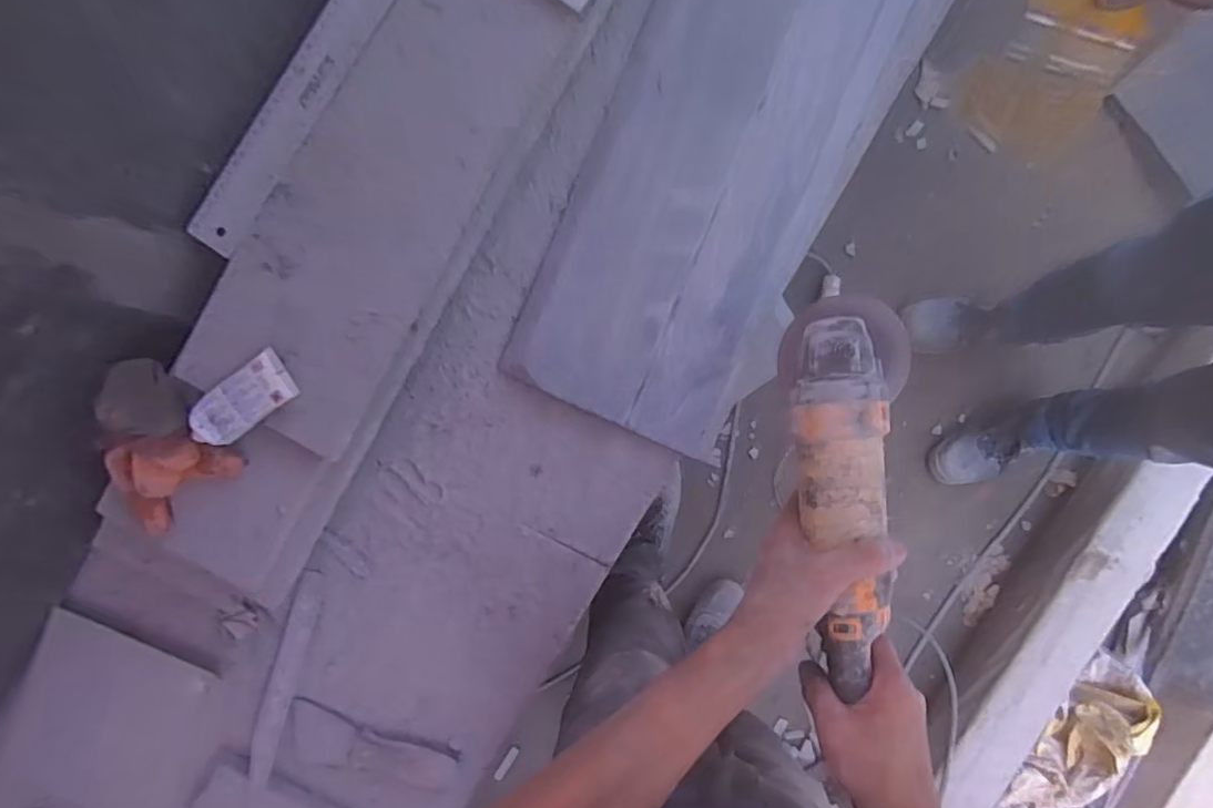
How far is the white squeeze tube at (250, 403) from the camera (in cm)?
50.7
